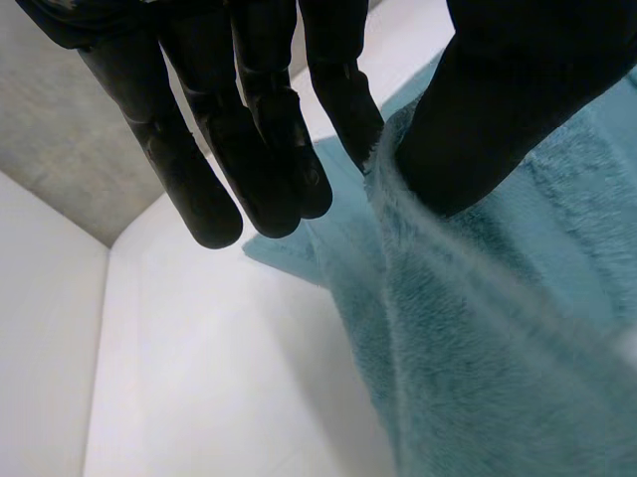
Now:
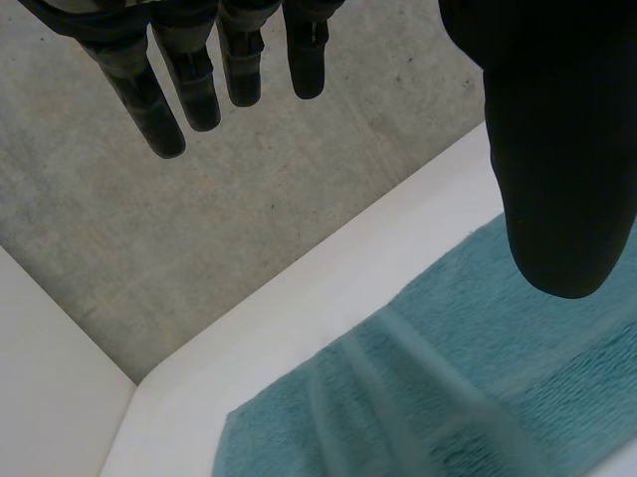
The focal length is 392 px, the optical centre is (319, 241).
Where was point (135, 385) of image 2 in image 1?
[108, 248]
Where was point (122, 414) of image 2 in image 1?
[105, 273]
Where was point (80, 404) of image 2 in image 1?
[61, 265]
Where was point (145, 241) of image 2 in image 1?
[87, 96]
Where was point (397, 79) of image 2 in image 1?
out of view
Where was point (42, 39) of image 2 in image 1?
out of view
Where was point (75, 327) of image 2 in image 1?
[29, 194]
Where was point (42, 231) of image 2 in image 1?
out of view
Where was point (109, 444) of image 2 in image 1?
[101, 297]
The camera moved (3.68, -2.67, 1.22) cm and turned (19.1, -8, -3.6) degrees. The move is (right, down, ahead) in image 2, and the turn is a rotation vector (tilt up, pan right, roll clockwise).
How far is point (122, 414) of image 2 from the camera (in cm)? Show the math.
Same point in image 1: (105, 273)
Lens distortion: small
Without the rotation = (105, 273) rotated by (-19.1, 8, 3.6) degrees = (152, 394)
Shift in x = 152 - 122 = 30 px
Pixels from centre = 152 - 319 = -167 px
Depth = (focal length × move right - pixels from centre × move ahead) / shift = (392 × 3.68 - (-167) × 1.22) / 30 = (1442.56 - (-203.74)) / 30 = 1646.3 / 30 = 54.9 cm
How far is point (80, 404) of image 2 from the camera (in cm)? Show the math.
Same point in image 1: (61, 265)
Lens distortion: small
Without the rotation = (61, 265) rotated by (-19.1, 8, 3.6) degrees = (114, 381)
Shift in x = 114 - 80 = 34 px
Pixels from centre = 114 - 319 = -205 px
Depth = (focal length × move right - pixels from centre × move ahead) / shift = (392 × 3.68 - (-205) × 1.22) / 34 = (1442.56 - (-250.1)) / 34 = 1692.66 / 34 = 49.8 cm
